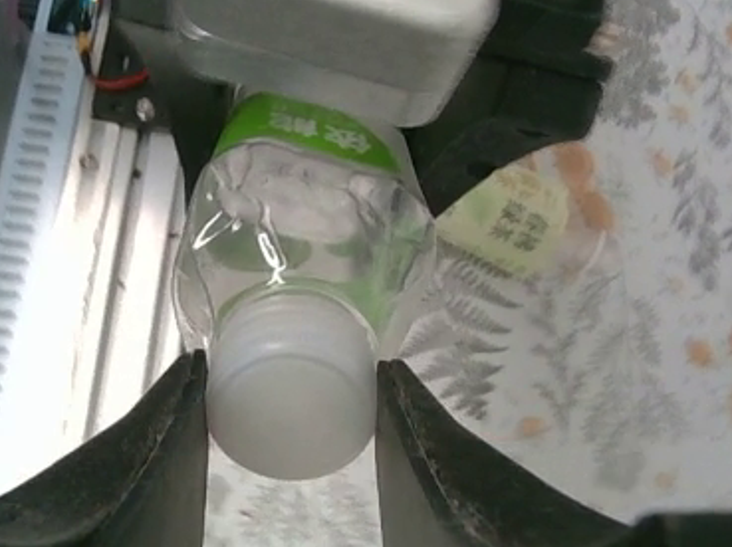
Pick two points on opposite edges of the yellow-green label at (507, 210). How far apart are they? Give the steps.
True span ≈ 6.8 cm
Edges: (483, 265), (528, 165)
Span in pixels = √((528 - 483)² + (265 - 165)²) = 110 px
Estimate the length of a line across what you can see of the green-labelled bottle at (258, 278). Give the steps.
True span ≈ 5.5 cm
Edges: (179, 250), (403, 330)
Span in pixels = √((403 - 179)² + (330 - 250)²) = 238 px
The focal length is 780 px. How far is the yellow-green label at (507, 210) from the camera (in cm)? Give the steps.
Distance = focal length · true span / span in pixels = 780 · 6.8 / 110 = 48.2 cm
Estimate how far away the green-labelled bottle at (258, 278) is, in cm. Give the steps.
Distance = focal length · true span / span in pixels = 780 · 5.5 / 238 = 18.0 cm
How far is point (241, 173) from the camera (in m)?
0.175
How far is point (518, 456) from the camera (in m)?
0.486
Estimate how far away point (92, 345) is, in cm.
47.3
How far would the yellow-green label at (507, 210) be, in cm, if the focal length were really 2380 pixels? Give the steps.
Distance = focal length · true span / span in pixels = 2380 · 6.8 / 110 = 147.1 cm
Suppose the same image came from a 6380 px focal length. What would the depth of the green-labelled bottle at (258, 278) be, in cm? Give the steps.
Distance = focal length · true span / span in pixels = 6380 · 5.5 / 238 = 147.4 cm
